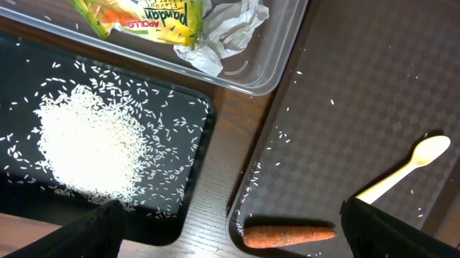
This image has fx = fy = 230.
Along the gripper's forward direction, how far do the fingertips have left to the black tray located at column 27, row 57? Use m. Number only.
0.194
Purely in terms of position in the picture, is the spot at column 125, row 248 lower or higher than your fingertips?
lower
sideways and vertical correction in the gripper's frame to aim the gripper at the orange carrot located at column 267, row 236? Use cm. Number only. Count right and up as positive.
(4.9, -19.4)
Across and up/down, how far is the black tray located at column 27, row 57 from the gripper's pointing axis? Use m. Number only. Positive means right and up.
(-0.227, 0.031)
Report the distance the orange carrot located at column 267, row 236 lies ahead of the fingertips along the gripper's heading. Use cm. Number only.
14.5
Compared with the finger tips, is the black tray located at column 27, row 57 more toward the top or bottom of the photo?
top
